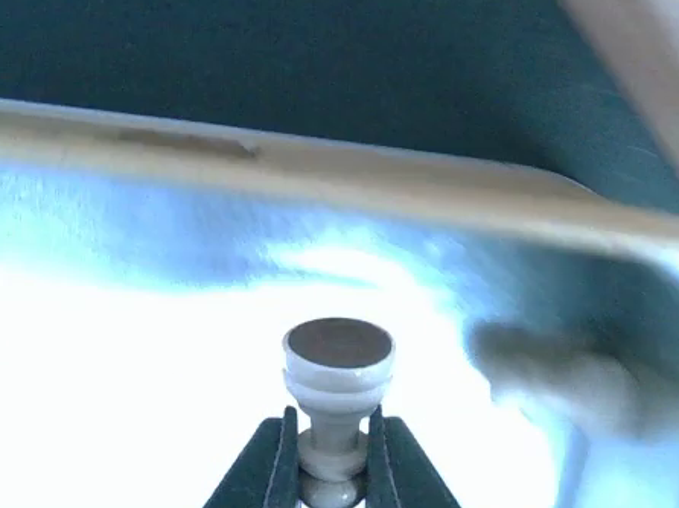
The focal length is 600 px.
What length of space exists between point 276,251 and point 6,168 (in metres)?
0.06

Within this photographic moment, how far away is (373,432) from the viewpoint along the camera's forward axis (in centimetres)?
8.3

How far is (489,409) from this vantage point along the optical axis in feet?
0.46

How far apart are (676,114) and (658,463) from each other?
3.48 inches

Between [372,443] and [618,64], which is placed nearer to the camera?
[372,443]

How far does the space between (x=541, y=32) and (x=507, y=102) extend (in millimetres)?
15

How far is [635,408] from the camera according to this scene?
0.14 m

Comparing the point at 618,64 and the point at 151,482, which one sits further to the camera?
the point at 151,482

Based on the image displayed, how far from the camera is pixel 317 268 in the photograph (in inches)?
5.30

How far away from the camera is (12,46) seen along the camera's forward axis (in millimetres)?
117

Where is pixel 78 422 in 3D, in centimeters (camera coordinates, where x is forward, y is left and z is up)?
(14.2, 6.3, -4.0)

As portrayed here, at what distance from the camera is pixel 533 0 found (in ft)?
0.39

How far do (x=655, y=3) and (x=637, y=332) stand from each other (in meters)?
0.08

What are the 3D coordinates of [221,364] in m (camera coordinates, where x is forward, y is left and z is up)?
(0.140, 0.028, -0.026)

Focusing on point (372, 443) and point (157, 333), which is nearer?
point (372, 443)

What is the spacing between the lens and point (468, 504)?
0.15 metres

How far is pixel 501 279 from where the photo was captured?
0.440 feet

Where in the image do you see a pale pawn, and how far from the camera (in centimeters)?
(334,374), 8.5 centimeters
